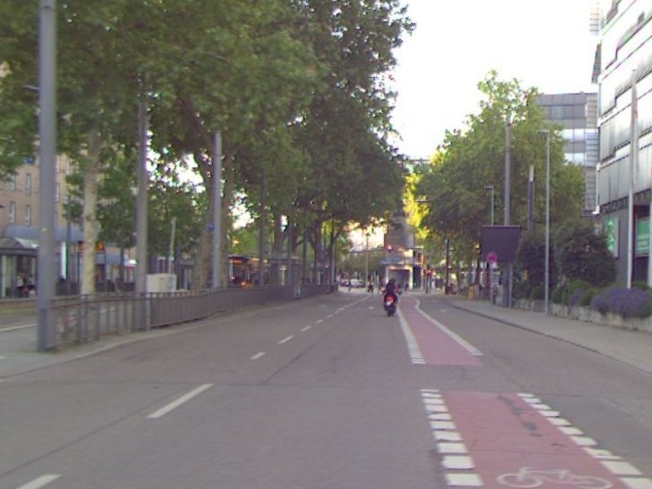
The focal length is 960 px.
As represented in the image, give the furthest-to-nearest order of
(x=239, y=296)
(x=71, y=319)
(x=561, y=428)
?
(x=239, y=296)
(x=71, y=319)
(x=561, y=428)

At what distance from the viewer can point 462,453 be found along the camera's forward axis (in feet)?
26.4

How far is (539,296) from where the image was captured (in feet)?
170

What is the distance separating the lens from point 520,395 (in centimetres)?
1245

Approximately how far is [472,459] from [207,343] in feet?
38.9

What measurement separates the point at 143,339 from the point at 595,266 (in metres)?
28.1

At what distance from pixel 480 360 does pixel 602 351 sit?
4.27 metres

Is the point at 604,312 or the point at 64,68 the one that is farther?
the point at 604,312

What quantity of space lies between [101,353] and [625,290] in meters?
19.2

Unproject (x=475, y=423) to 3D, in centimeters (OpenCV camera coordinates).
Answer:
(157, 180, 983)

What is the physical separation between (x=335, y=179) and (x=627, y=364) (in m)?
51.0

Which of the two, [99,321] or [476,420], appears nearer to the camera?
[476,420]

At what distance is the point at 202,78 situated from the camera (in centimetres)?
2028

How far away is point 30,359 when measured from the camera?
15.5 metres

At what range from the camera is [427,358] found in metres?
17.2

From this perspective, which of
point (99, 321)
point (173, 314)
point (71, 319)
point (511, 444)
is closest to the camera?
point (511, 444)

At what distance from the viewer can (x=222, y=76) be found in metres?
20.2

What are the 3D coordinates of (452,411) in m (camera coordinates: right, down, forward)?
(1.43, 1.80, 10.60)

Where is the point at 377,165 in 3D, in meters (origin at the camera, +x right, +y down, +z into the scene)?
(4.11, -5.79, 74.39)

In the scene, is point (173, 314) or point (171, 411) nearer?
point (171, 411)

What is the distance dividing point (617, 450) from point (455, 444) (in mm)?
1522

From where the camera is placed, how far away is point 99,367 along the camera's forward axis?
14112 millimetres

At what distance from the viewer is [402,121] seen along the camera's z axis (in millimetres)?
74854
